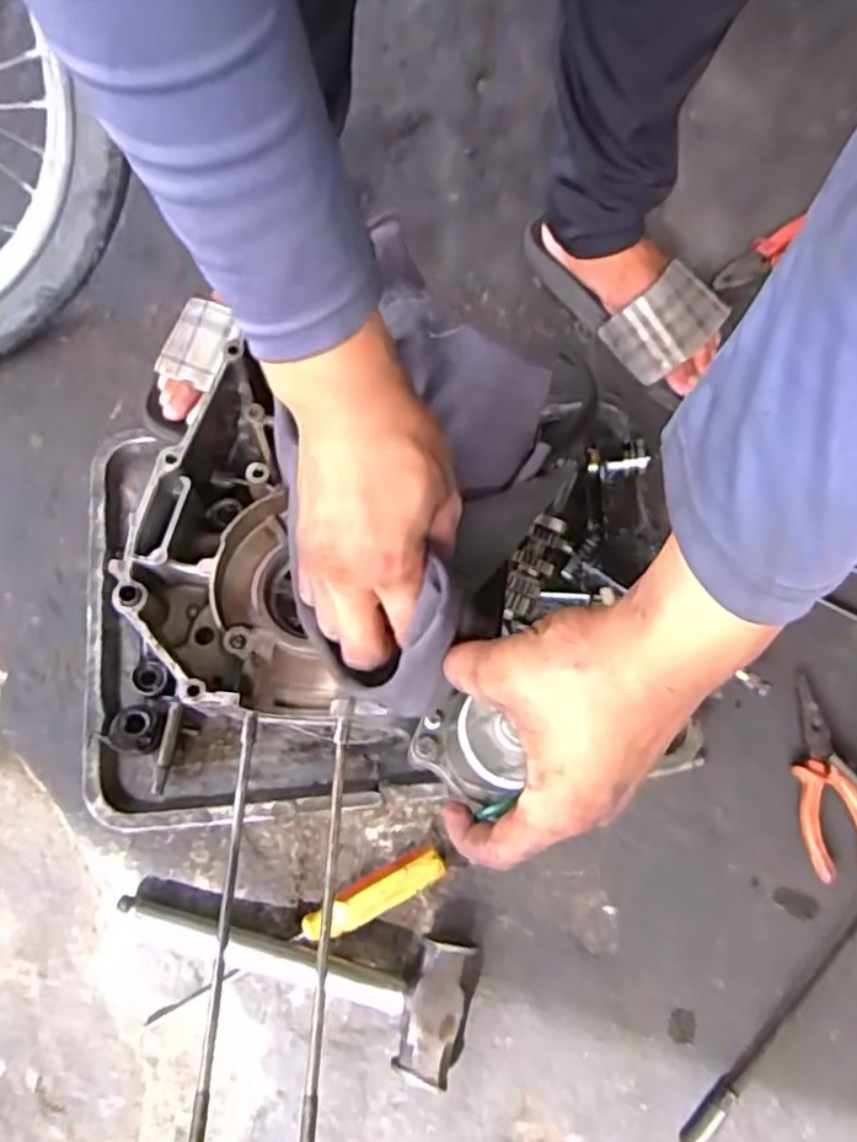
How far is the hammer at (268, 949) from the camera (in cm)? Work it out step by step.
Edge pixels: (117, 906), (469, 1010)
Physical size parallel to the image plane ≈ 27.0 cm
Size in the image = sqrt((469 - 117)^2 + (1010 - 906)^2) = 367 px
Focal length ≈ 760 px
Distance = focal length * physical size / size in the image = 760 * 27.0 / 367 = 55.9 cm
